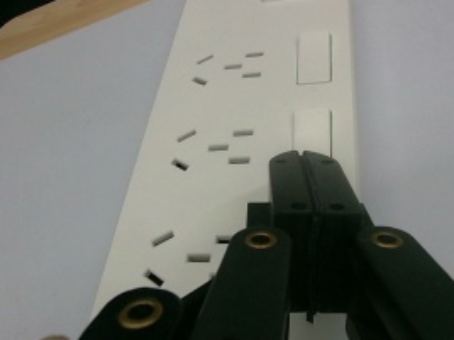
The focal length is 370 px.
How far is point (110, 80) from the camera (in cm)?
21.8
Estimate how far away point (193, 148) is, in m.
0.15
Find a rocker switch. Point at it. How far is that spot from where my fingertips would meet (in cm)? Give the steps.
Where the fingertips would meet: at (307, 206), depth ≈ 11.2 cm
Rocker switch: at (314, 131), depth ≈ 13.9 cm
Ahead = object depth − fingertip depth = 13.9 − 11.2 = 2.7 cm
Right of the fingertips ≈ 0.5 cm
Down from the fingertips ≈ -2.8 cm
Straight-line distance = √(ahead² + right² + down²) = √(2.7² + 0.5² + (-2.8)²) = 3.9 cm
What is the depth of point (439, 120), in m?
0.16
